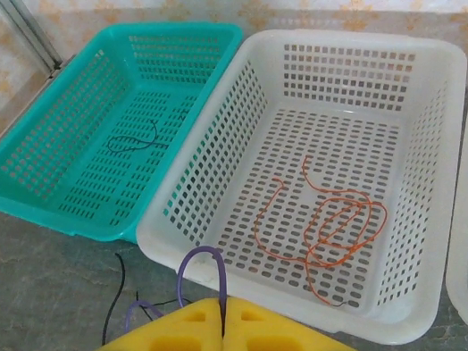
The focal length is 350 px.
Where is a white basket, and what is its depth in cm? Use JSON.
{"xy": [366, 103], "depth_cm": 48.0}
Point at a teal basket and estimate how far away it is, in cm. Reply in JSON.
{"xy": [80, 167], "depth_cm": 54.6}
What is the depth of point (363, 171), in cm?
43.7
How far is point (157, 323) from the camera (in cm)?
7.5
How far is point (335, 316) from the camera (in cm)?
25.9
